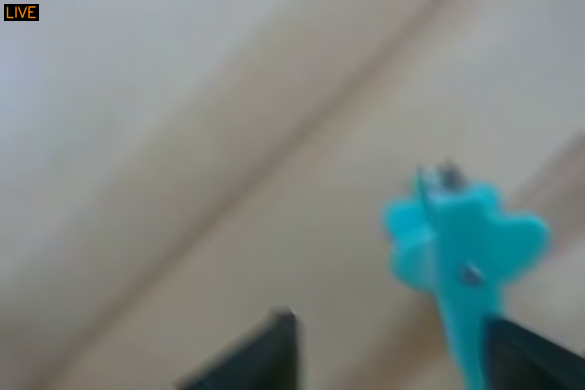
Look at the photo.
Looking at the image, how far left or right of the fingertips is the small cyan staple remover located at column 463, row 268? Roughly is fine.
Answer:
right by 2cm
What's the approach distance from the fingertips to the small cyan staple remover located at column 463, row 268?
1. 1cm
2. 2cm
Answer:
2.
